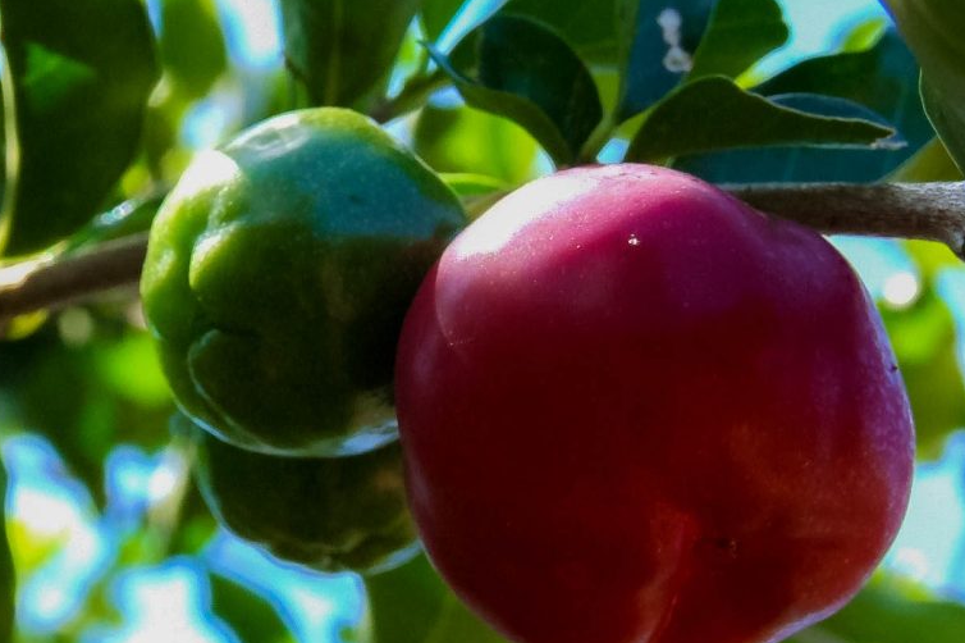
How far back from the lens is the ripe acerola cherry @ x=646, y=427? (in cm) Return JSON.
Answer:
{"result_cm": 9.5}
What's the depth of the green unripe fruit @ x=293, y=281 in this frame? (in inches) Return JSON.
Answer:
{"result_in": 4.3}
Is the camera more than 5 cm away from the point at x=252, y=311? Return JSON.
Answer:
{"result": true}
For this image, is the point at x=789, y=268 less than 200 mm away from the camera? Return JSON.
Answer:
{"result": true}
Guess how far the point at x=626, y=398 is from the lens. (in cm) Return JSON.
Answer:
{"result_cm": 9.5}
